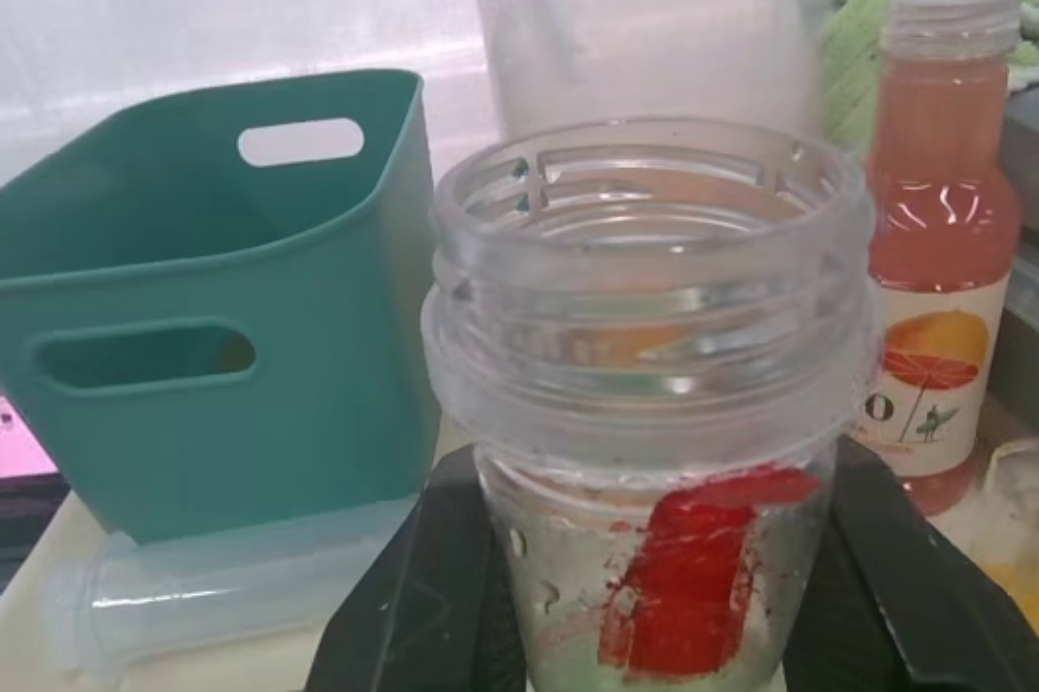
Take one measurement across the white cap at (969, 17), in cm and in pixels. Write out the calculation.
Actual size ≈ 3.9 cm
Opposite edges: (890, 17), (1020, 17)
Apparent size = 1020 - 890 = 130 px
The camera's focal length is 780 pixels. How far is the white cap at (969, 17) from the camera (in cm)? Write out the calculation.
Distance from the camera = focal length × actual size / apparent size = 780 × 3.9 / 130 = 23.4 cm
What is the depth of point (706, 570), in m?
0.063
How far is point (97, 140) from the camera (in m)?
0.402
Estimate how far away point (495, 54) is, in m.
0.364
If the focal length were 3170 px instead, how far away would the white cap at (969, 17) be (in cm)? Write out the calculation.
Distance from the camera = focal length × actual size / apparent size = 3170 × 3.9 / 130 = 95.1 cm
